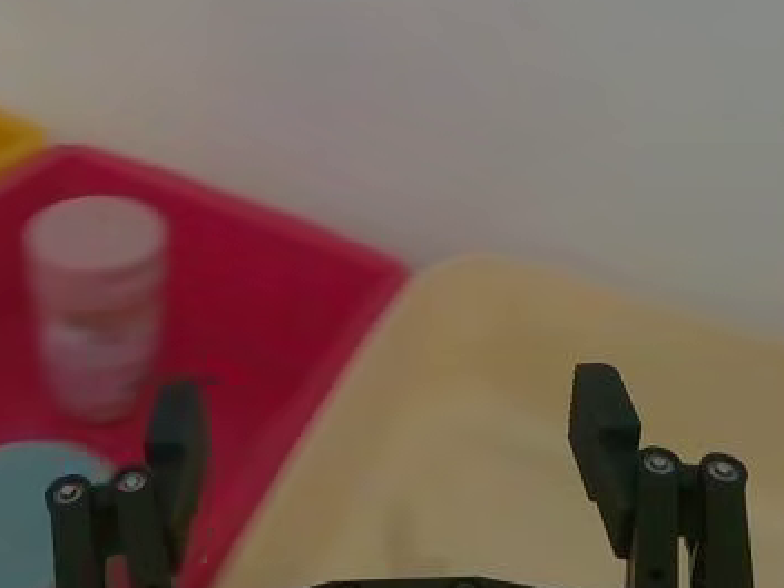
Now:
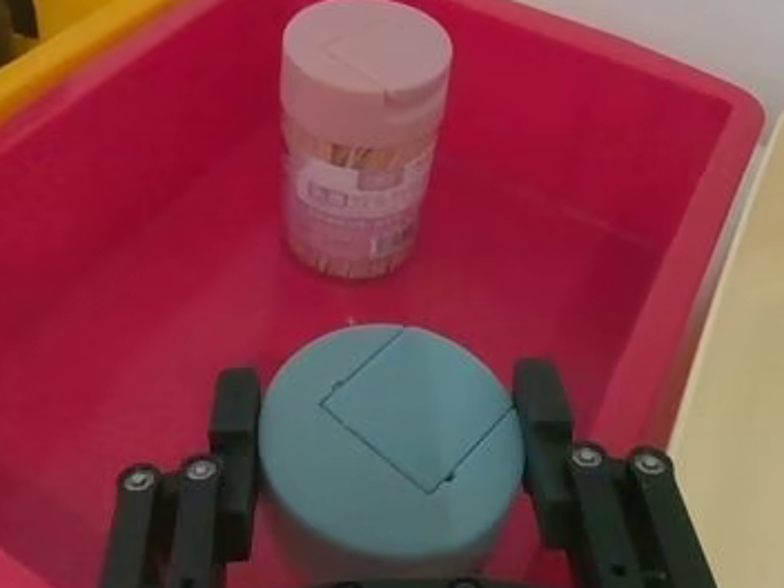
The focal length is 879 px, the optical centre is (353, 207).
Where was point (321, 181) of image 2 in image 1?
[62, 340]
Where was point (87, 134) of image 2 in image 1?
out of view
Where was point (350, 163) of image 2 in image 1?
[81, 326]
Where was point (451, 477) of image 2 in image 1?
hidden
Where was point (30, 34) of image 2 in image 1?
out of view
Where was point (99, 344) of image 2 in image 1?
out of view
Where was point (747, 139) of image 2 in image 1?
[383, 299]
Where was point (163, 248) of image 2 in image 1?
out of view
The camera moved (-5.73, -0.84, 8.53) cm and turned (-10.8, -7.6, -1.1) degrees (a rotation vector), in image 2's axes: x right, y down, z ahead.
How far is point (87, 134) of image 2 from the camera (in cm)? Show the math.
In image 1: out of view, so can't triangulate
Estimated depth ~ 25.6 cm
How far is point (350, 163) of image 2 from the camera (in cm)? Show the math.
In image 1: (81, 326)
Lens distortion: small
Without the rotation = (81, 326) rotated by (10.8, 7.6, 1.1) degrees = (206, 154)
Shift in x = 206 - 350 = -144 px
Pixels from centre = 206 - 353 = -147 px
Depth = (focal length * move right - pixels from centre * move ahead) / shift = (879 * (-5.73) - (-147) * 8.53) / (-144) = (-5036.67 - (-1253.91)) / (-144) = -3782.76 / (-144) = 26.3 cm
